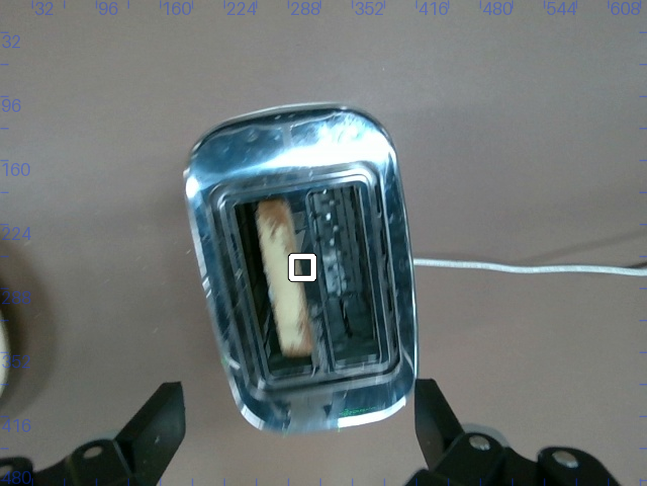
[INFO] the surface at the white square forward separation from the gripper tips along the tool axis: 0.13 m
